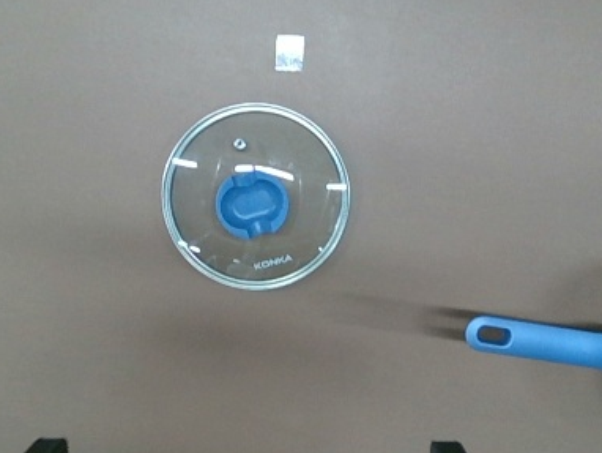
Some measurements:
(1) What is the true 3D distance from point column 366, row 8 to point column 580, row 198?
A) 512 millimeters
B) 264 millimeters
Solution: B
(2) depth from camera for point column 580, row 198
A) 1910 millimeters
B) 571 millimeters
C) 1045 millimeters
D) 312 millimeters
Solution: B
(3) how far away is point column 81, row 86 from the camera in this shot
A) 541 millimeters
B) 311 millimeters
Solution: A
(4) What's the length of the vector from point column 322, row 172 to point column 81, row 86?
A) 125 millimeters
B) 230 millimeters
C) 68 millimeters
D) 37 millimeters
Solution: B
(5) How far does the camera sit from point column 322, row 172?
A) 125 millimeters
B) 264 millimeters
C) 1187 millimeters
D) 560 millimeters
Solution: D
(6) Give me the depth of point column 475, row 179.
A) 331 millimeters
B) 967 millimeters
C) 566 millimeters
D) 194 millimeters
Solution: C
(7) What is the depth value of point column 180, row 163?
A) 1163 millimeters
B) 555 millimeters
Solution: B
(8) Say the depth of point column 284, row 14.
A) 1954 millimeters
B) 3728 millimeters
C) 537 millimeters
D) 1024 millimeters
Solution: C
